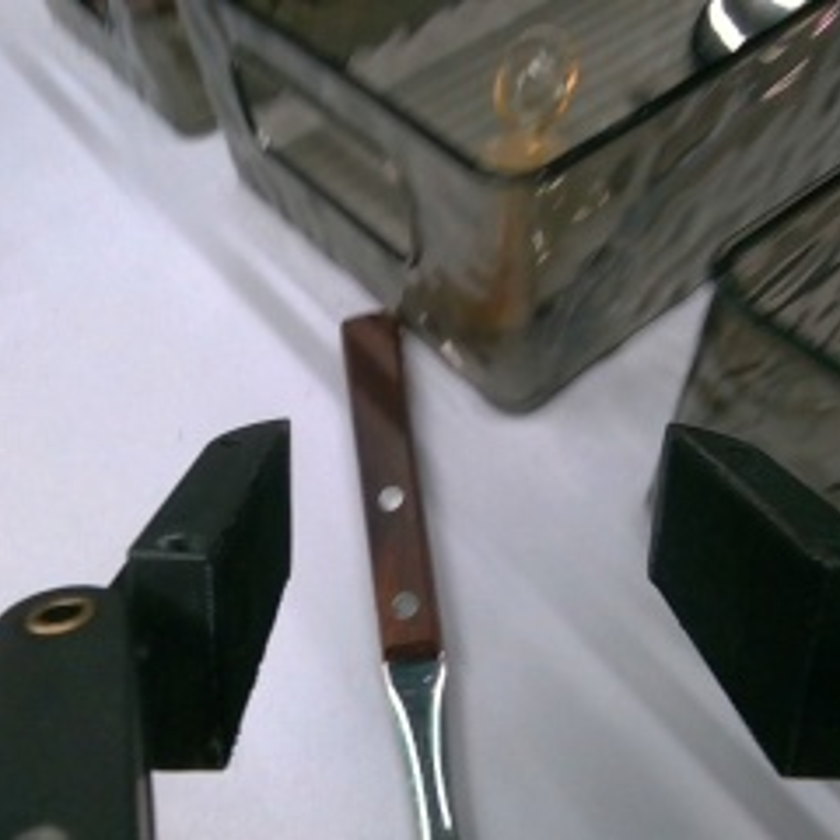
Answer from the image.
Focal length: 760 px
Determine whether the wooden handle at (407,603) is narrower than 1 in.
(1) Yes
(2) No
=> 1
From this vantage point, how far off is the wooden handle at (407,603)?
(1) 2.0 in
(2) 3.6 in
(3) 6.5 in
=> 3
